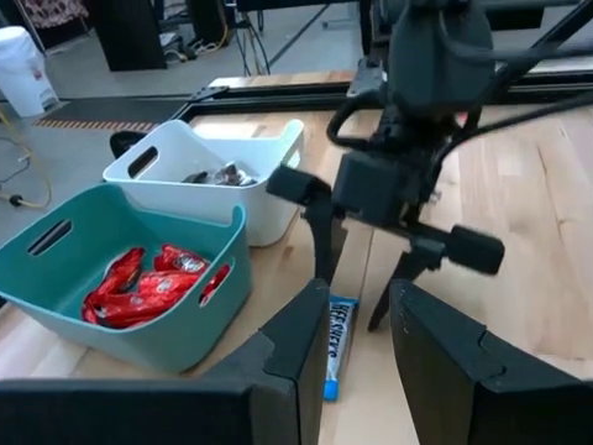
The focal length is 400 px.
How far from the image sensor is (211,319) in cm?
31.3

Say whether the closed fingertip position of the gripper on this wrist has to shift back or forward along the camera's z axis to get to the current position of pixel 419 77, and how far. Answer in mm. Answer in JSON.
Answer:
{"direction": "forward", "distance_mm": 115}

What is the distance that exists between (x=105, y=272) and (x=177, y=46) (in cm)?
434.9

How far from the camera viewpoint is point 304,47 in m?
3.724

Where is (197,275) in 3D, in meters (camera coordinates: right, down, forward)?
(-0.089, 0.047, 0.367)

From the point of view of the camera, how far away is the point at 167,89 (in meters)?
3.536

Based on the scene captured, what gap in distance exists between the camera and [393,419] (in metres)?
0.261

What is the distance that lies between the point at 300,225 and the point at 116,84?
13.350 ft

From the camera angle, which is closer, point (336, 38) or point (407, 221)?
point (407, 221)

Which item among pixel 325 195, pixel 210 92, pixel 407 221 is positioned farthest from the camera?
pixel 210 92

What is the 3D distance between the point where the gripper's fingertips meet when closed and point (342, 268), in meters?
0.271

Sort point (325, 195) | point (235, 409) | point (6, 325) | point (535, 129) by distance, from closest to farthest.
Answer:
point (235, 409), point (325, 195), point (6, 325), point (535, 129)

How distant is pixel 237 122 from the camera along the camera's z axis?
0.675 meters

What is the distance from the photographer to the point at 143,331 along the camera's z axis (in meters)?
0.262

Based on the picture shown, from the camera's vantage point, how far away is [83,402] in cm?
3.7

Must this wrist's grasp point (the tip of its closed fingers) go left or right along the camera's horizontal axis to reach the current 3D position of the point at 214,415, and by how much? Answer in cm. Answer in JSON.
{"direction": "left", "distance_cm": 2.5}

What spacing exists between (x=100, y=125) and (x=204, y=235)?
125.44 inches

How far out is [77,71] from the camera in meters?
4.485

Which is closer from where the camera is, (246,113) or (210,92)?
(246,113)

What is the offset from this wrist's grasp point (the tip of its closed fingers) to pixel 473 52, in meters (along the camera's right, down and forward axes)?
(0.080, -0.114, 0.105)

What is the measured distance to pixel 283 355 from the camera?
0.066 m

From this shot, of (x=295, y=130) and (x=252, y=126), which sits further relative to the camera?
(x=252, y=126)

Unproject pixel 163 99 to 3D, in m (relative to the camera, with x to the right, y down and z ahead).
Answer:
(-1.083, -1.007, 3.359)

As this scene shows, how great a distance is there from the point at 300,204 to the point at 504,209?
225 millimetres

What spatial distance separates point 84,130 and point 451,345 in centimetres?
354.8

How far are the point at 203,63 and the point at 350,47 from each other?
1.445m

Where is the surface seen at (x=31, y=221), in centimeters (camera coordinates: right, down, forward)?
(-141.8, -0.3, 223.0)
